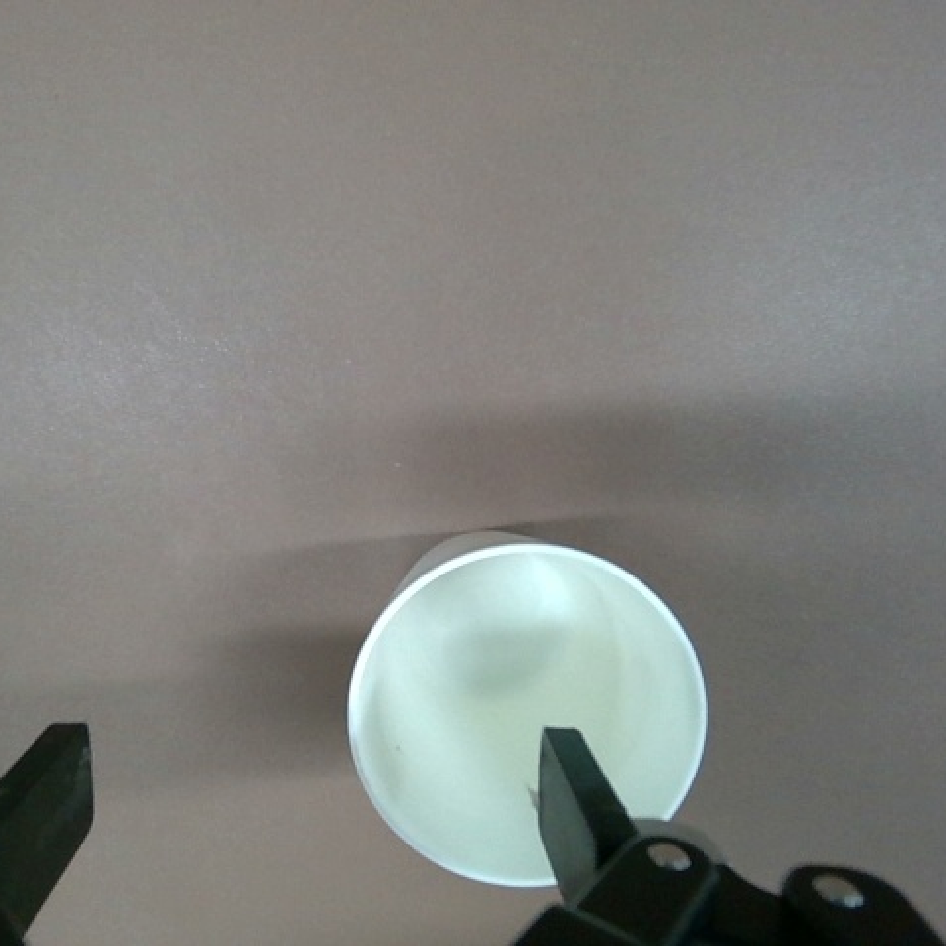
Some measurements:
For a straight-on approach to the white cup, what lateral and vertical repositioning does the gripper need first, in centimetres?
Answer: 5.7 cm right; 0.5 cm up
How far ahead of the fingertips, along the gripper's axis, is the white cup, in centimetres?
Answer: 8.3 cm
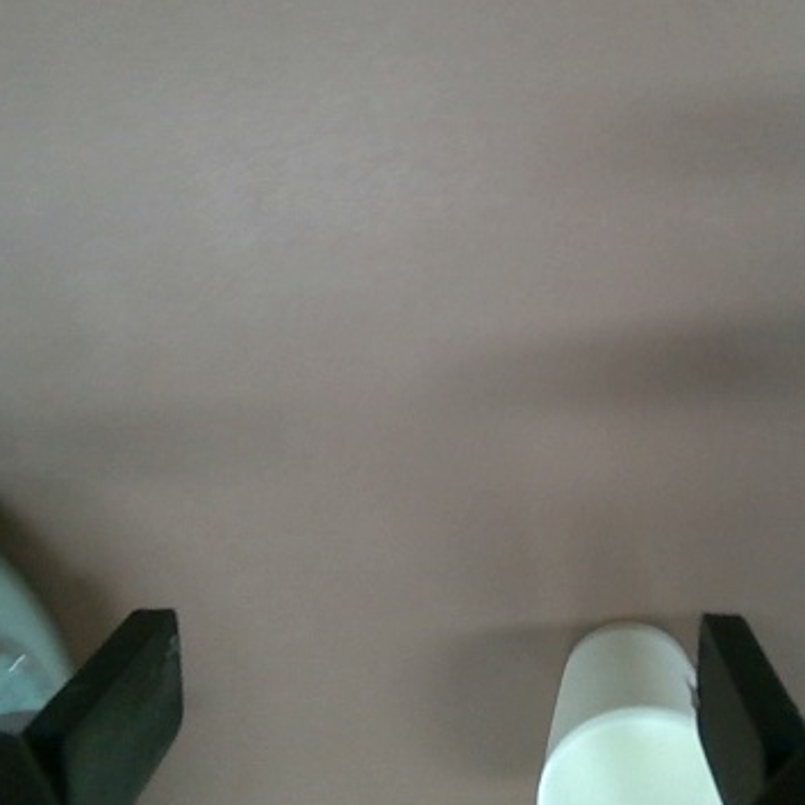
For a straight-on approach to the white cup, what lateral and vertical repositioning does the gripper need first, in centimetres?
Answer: 5.8 cm right; 11.8 cm down
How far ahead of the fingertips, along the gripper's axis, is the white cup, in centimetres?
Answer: 14.4 cm
